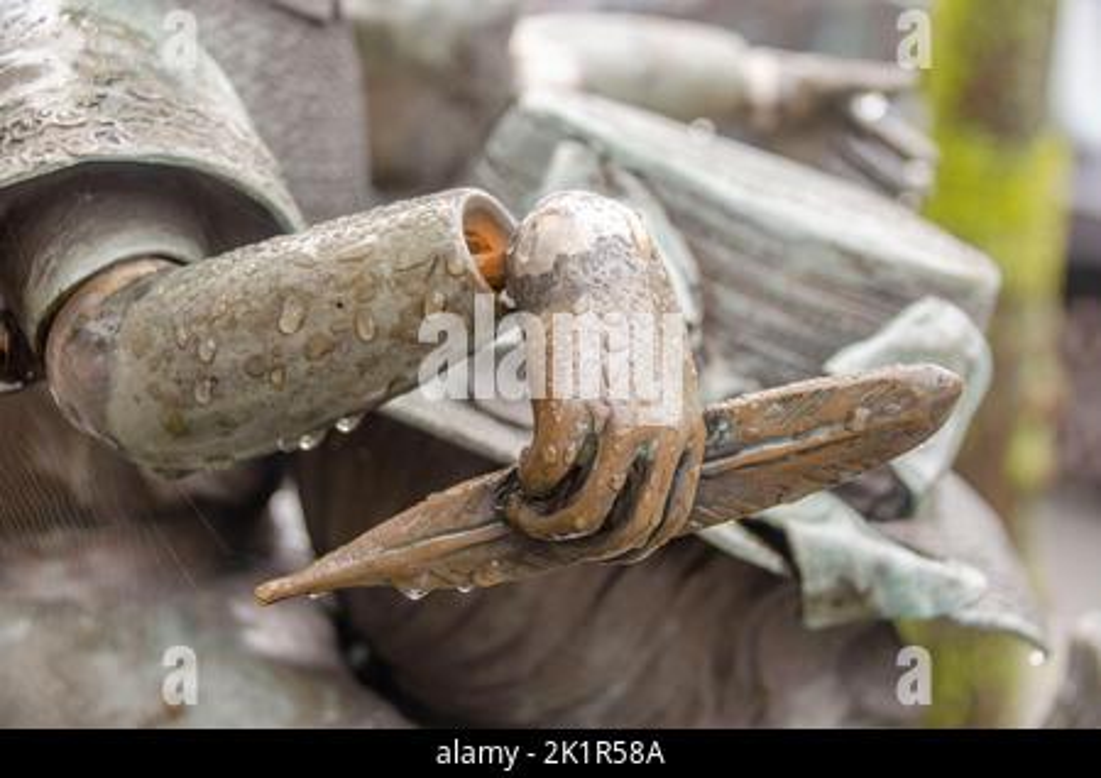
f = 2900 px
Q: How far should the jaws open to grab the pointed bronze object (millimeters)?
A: 29 mm
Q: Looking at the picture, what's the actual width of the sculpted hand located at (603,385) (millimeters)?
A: 38 mm
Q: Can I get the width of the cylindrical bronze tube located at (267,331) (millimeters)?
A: 52 mm
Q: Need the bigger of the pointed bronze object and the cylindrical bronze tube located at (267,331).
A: the pointed bronze object
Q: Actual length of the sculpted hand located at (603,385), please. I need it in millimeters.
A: 88 mm
